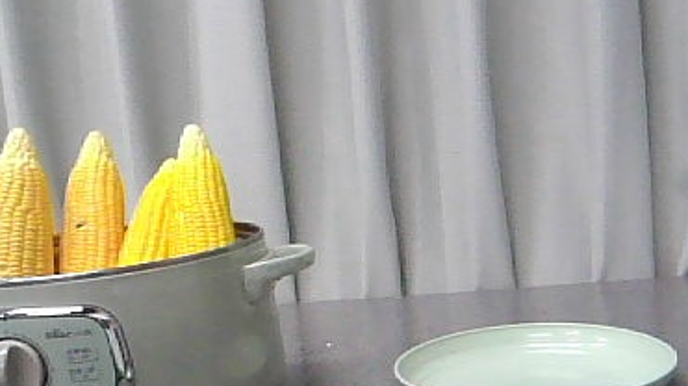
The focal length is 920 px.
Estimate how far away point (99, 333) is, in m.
0.527
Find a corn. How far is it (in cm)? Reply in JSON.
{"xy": [93, 227], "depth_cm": 69.2}
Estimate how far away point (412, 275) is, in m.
1.062
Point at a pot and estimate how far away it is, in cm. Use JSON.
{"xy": [56, 377], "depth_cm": 52.4}
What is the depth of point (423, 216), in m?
1.053
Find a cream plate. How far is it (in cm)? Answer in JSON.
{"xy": [512, 375], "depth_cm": 69.3}
